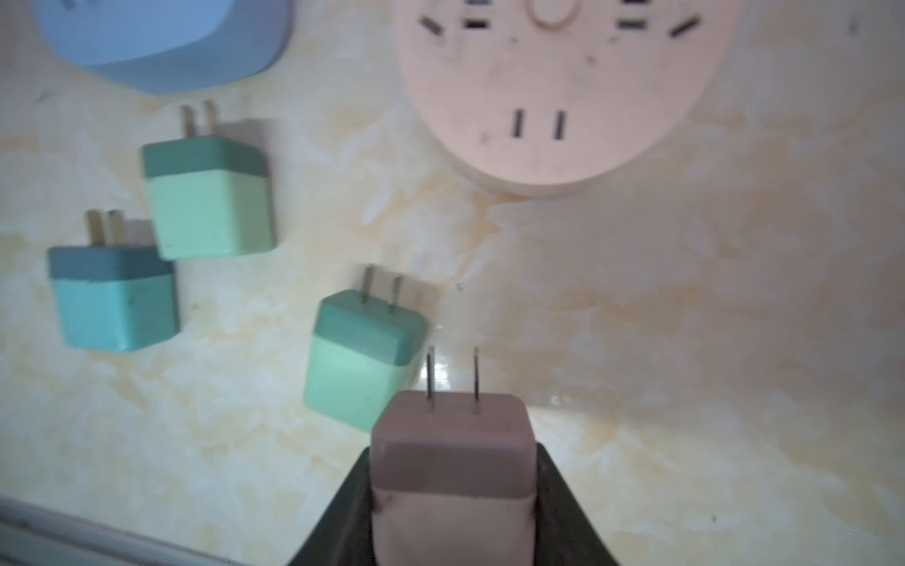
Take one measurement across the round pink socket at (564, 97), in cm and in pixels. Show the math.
Actual size ≈ 8.6 cm
Opposite edges: (411, 97), (699, 97)
Size in the image = 699 − 411 = 288 px
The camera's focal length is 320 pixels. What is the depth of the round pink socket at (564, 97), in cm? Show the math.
Distance = focal length × actual size ÷ size in the image = 320 × 8.6 ÷ 288 = 9.6 cm
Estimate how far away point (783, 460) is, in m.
0.126
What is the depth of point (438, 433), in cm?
7.5
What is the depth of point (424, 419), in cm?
8.1
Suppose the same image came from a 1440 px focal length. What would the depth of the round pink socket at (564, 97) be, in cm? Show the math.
Distance = focal length × actual size ÷ size in the image = 1440 × 8.6 ÷ 288 = 43.0 cm
